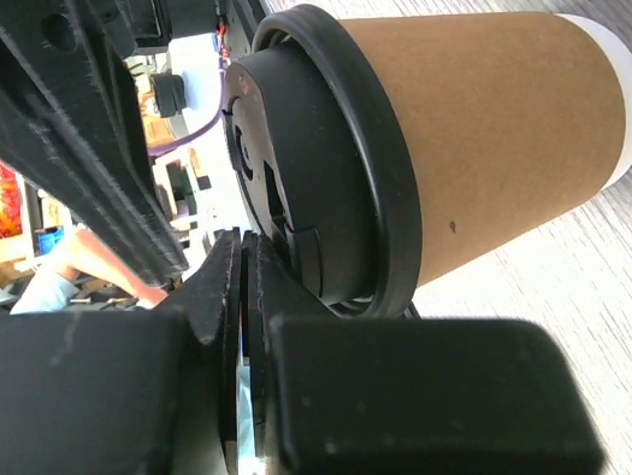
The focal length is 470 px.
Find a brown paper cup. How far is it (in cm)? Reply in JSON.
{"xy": [506, 100], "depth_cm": 10.7}
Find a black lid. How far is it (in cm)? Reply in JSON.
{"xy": [319, 152], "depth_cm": 9.8}
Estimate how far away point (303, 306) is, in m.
0.087
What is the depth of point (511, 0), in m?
0.162
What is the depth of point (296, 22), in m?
0.108
